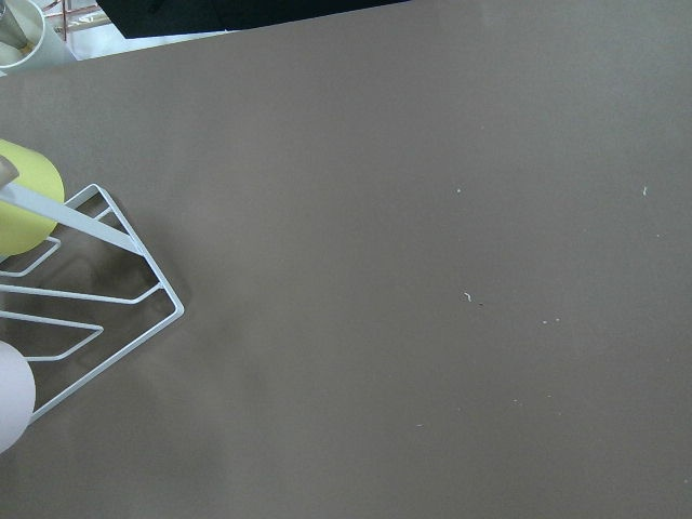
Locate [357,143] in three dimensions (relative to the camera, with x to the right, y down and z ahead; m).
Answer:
(0.009, -0.100, 0.423)

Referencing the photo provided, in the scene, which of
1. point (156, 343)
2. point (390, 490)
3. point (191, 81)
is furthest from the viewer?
point (191, 81)

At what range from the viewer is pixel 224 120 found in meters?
0.433

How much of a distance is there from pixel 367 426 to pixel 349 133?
238 millimetres

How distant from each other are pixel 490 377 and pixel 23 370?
0.322m

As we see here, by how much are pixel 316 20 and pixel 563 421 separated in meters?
0.390

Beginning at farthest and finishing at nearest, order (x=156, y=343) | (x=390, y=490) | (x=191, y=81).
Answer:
(x=191, y=81)
(x=156, y=343)
(x=390, y=490)

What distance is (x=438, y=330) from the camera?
0.393m

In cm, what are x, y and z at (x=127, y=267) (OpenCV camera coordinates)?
(-18.0, 0.4, 41.4)

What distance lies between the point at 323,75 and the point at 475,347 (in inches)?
10.29

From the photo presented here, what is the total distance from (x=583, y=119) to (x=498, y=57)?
0.088 metres

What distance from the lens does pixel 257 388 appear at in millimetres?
393

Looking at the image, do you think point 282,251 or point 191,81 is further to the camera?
point 191,81

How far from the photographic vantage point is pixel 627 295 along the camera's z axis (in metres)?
0.390

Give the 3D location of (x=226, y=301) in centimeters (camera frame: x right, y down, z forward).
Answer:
(-9.7, 3.1, 40.6)

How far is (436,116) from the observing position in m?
0.423

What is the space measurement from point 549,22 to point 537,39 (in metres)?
0.020

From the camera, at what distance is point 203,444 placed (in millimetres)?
388

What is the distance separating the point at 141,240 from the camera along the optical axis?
41.9 centimetres

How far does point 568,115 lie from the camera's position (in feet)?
1.368

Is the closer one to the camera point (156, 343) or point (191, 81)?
point (156, 343)

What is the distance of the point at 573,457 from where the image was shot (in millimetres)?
372

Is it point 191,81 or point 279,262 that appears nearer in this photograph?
point 279,262
